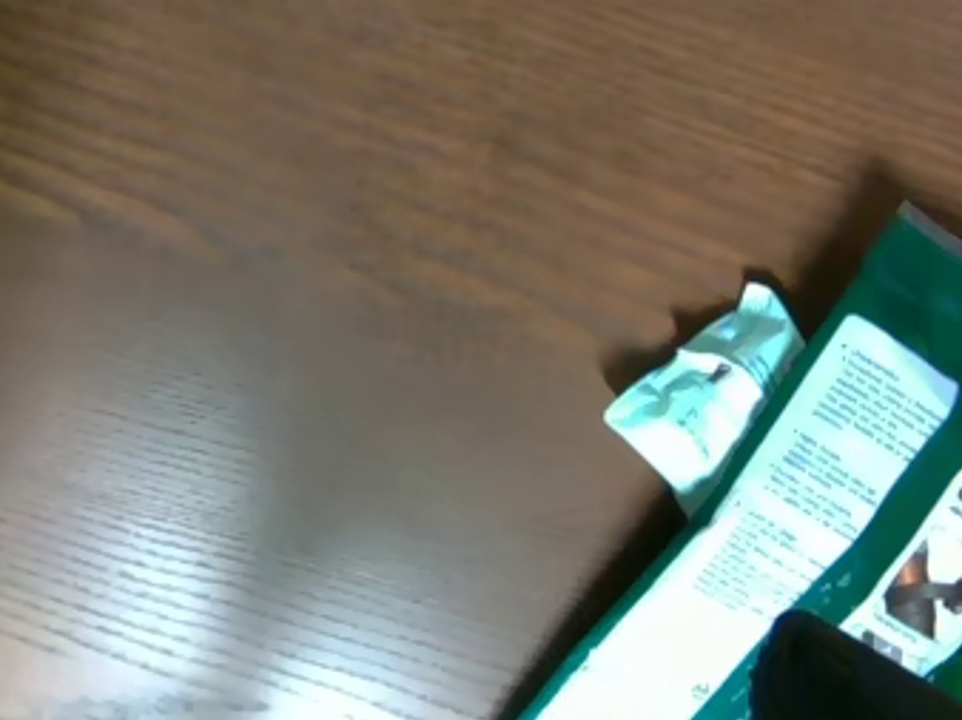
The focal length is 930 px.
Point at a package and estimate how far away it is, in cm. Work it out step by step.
Position in the image: (681, 416)
Endpoints: (649, 461), (795, 334)
Size in pixels = √((795 − 649)² + (461 − 334)²) = 194 px
Real size ≈ 7.4 cm
Distance = focal length × real size ÷ size in pixels = 930 × 7.4 ÷ 194 = 35.5 cm
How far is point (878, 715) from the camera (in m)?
0.07
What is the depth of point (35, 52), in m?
0.36
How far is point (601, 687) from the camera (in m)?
0.37
